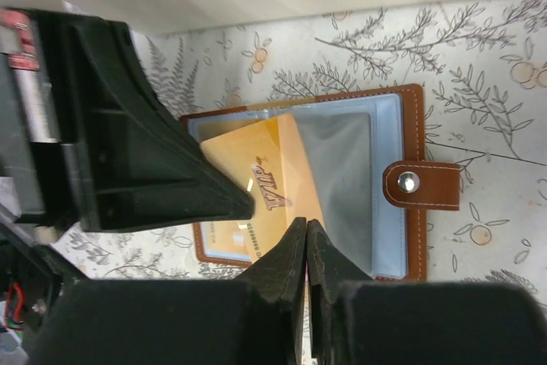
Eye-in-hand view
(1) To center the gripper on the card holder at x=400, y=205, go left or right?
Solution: Right
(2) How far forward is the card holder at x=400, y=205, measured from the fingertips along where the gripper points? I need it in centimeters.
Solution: About 0.7 cm
